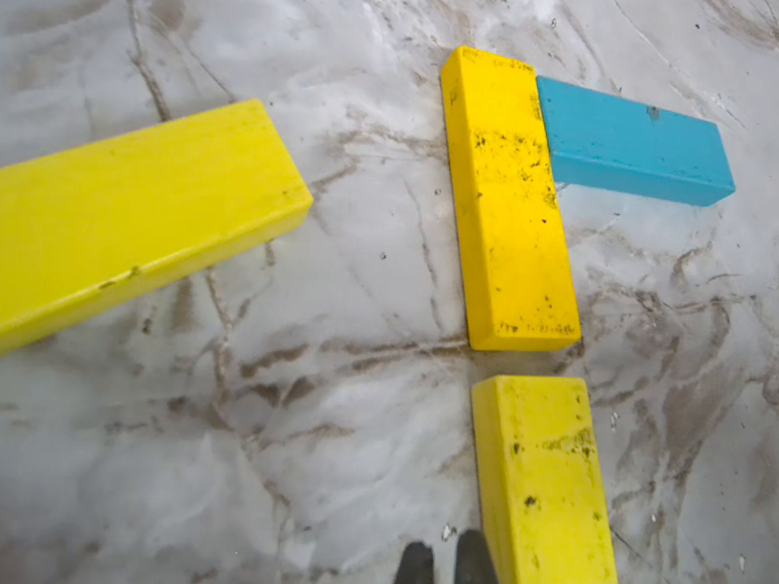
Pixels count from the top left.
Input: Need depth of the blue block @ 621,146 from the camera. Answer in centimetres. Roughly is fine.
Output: 19
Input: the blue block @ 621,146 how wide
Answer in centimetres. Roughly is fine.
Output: 3
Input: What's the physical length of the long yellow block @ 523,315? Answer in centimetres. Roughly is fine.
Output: 9
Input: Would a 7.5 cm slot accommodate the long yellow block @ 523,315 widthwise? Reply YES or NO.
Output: YES
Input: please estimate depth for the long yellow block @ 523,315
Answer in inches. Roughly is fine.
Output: 6
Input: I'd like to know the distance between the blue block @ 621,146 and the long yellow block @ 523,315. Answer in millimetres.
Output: 79
